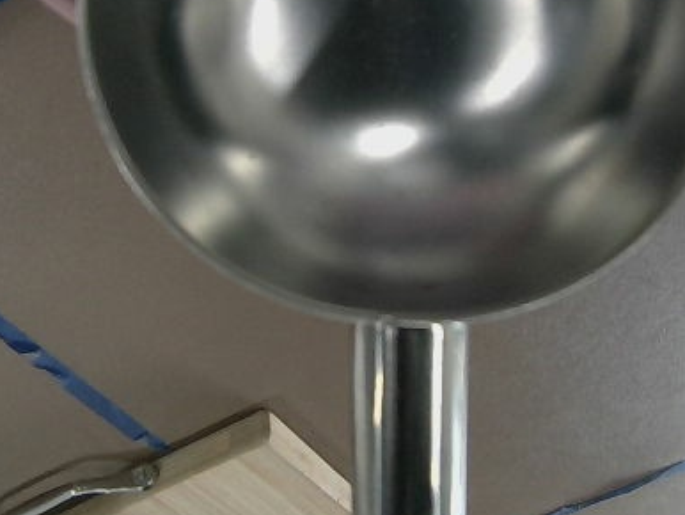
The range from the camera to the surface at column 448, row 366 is 4.3 inches.
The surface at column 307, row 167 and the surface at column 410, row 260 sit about 0.8 inches from each other.
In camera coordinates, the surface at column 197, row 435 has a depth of 15.3 inches.
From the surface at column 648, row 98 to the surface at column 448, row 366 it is 2.0 inches.
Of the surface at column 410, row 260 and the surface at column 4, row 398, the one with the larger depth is the surface at column 4, row 398.
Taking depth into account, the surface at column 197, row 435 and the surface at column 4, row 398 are 3.4 inches apart.
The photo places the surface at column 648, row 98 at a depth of 4.7 inches.
